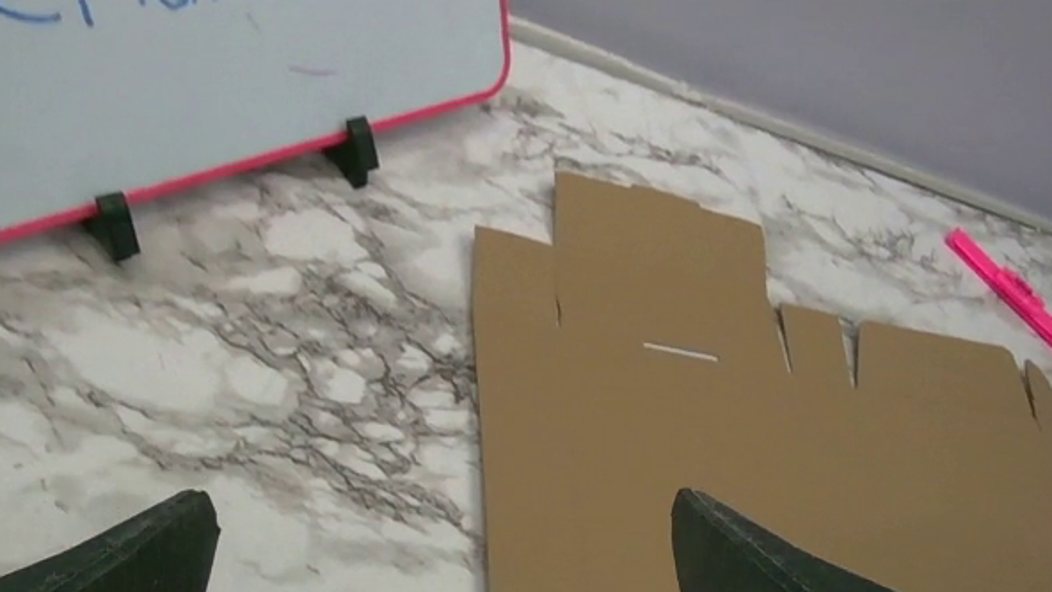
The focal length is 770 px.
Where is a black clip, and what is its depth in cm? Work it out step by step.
Pixel: (112, 226)
Endpoints: (97, 198), (127, 258)
Span in pixels = sqrt((127 - 97)**2 + (258 - 198)**2) = 67 px
True span ~ 3.0 cm
Distance = focal length * true span / span in pixels = 770 * 3.0 / 67 = 34.5 cm
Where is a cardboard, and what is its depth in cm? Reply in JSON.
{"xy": [907, 466], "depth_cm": 54.0}
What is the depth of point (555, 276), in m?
0.499
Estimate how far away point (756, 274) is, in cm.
57.9
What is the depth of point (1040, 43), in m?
0.649
